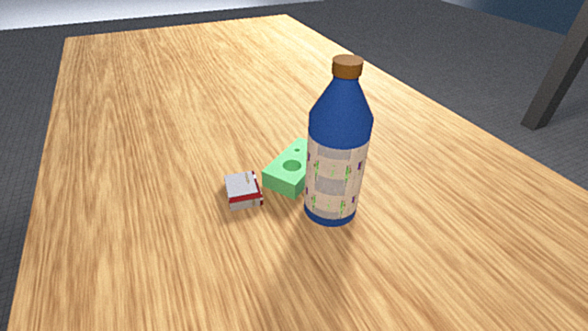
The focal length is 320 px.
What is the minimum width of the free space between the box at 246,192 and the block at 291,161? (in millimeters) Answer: 7
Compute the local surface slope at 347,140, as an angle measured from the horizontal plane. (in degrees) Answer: 90
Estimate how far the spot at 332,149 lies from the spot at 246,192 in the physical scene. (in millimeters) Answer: 150
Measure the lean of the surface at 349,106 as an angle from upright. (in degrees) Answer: 29
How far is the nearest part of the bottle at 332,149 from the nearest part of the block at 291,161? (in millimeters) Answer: 12
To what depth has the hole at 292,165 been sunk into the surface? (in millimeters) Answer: 13
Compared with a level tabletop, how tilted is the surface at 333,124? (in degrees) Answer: 61
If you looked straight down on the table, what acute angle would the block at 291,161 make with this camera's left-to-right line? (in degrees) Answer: 59
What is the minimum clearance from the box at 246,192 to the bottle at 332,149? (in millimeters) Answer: 54
